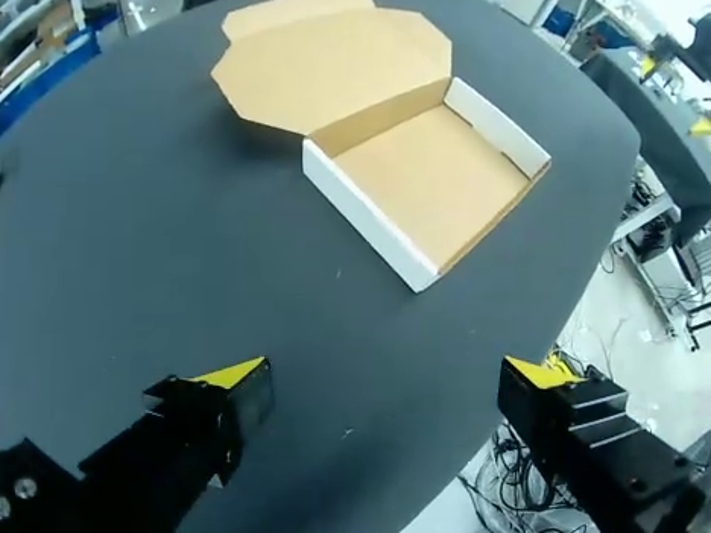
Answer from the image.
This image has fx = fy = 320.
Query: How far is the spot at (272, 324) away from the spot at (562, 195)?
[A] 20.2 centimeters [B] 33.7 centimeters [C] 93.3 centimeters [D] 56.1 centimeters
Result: B
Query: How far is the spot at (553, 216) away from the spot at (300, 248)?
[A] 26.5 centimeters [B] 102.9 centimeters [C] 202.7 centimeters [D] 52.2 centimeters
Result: A
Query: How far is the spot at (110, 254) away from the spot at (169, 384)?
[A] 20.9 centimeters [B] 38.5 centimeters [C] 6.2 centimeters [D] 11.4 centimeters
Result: A
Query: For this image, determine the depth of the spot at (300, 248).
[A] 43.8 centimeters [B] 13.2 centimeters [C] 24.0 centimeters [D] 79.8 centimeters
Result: C
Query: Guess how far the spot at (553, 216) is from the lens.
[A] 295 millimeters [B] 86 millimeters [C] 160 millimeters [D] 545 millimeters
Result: A
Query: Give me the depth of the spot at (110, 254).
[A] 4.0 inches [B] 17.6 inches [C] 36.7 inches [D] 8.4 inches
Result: D
